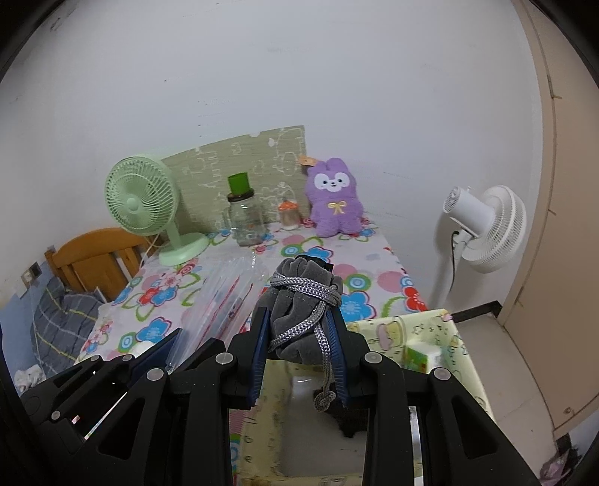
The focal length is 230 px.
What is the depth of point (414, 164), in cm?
62.4
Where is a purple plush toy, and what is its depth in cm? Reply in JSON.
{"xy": [337, 209], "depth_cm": 55.9}
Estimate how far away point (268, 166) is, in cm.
64.1
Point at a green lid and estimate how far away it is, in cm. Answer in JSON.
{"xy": [238, 181], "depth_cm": 53.5}
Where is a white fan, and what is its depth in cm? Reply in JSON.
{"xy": [491, 221], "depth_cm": 49.5}
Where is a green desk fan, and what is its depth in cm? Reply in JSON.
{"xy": [140, 188], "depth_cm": 42.9}
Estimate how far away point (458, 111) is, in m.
0.509
